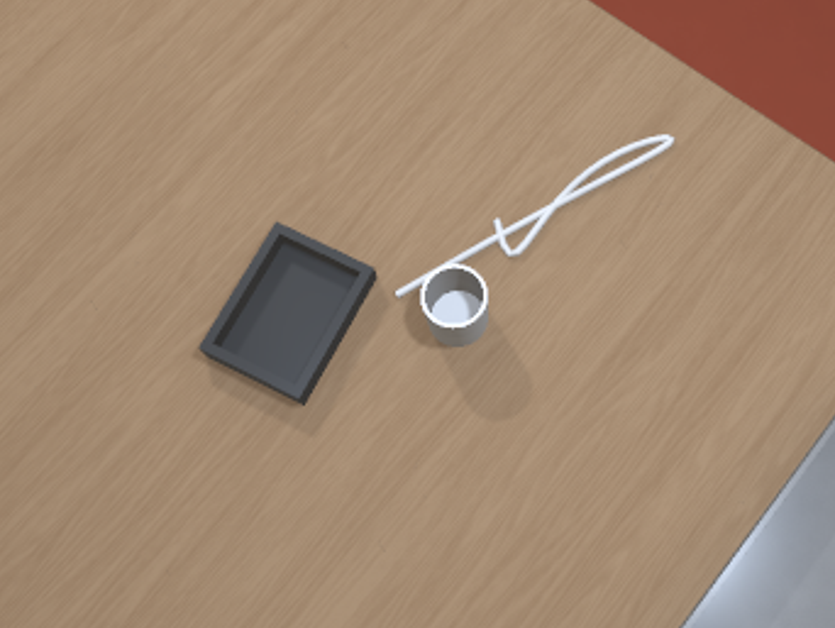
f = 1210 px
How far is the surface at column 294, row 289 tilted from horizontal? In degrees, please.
Around 0 degrees

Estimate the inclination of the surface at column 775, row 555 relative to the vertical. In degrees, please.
Around 90 degrees

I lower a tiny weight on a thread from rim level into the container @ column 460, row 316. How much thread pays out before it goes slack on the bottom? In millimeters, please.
Around 39 millimetres

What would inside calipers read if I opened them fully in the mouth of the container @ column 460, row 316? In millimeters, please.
Around 34 millimetres

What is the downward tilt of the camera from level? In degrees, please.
Around 72 degrees

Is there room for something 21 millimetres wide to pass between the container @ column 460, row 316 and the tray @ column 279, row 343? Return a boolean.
True

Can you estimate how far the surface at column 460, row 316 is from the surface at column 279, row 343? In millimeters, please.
Around 111 millimetres

